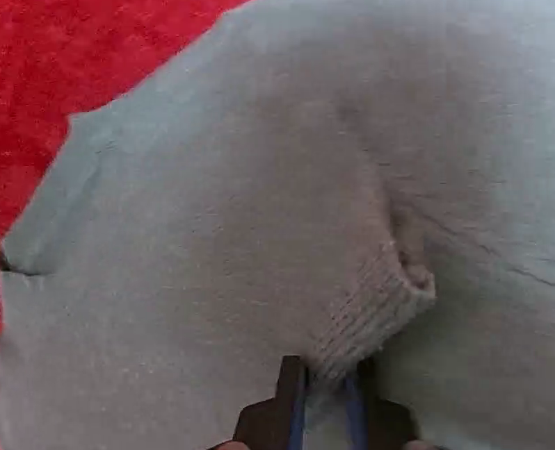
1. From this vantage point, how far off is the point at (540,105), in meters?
0.106 m
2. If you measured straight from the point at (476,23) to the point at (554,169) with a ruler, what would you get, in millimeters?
56 mm
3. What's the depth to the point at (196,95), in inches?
7.5 in
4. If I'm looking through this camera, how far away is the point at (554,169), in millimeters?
102 mm
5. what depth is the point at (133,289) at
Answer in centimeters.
19.4 cm
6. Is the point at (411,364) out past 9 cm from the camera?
yep
